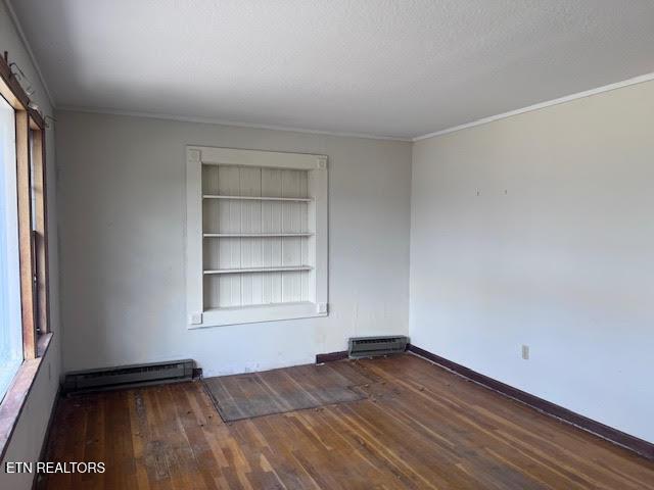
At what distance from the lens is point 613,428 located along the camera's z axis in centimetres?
316

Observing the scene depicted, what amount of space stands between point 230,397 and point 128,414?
0.78 m

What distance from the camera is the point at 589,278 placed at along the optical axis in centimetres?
331

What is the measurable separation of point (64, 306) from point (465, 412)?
10.9ft

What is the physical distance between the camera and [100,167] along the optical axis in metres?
3.93

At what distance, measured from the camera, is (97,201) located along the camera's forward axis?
12.9 ft

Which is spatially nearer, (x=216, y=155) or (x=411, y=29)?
(x=411, y=29)

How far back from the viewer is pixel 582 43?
2387mm

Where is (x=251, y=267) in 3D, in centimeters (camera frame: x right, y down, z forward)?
(-74, 23, 463)

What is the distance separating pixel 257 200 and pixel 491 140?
226cm

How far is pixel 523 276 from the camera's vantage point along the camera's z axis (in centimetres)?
382

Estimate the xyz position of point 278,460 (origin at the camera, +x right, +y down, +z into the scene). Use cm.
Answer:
(-30, 133, 287)

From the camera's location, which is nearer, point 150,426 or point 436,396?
point 150,426

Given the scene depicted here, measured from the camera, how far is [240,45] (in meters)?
2.45

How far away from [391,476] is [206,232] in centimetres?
273

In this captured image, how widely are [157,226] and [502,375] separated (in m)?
3.27

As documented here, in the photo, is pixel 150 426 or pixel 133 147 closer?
pixel 150 426

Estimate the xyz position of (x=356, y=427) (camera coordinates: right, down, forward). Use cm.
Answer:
(21, 130, 335)

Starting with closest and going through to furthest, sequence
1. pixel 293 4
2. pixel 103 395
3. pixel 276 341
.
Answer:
pixel 293 4, pixel 103 395, pixel 276 341

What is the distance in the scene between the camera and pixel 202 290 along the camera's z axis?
4336 millimetres

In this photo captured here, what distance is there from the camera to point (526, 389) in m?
3.79

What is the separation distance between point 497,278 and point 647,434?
154cm

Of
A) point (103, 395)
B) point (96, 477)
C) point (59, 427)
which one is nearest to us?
point (96, 477)
